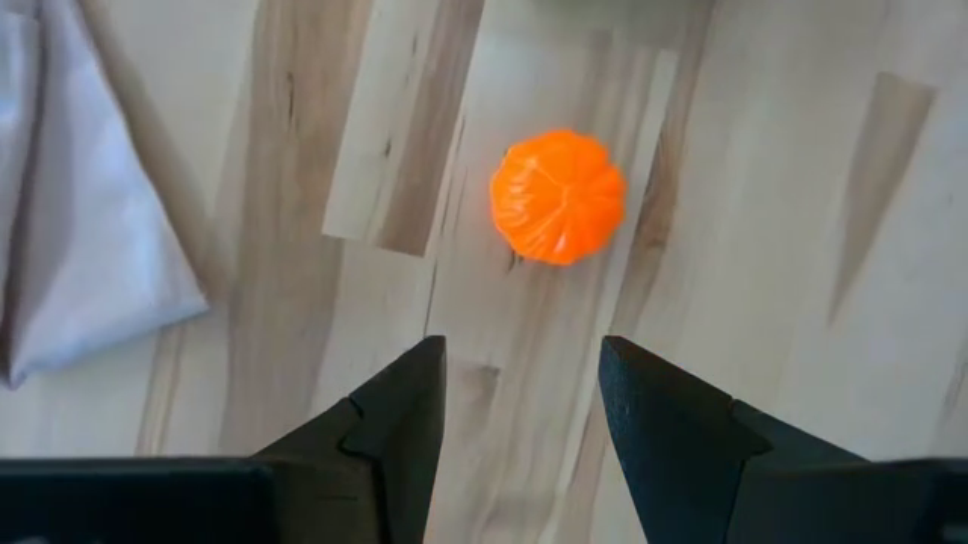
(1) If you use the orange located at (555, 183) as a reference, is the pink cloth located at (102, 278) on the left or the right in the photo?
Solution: left
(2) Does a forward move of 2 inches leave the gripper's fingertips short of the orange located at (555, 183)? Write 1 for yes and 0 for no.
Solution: 1
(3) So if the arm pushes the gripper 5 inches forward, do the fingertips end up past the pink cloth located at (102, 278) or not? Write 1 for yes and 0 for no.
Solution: 1
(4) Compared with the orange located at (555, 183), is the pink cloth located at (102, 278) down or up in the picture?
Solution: down
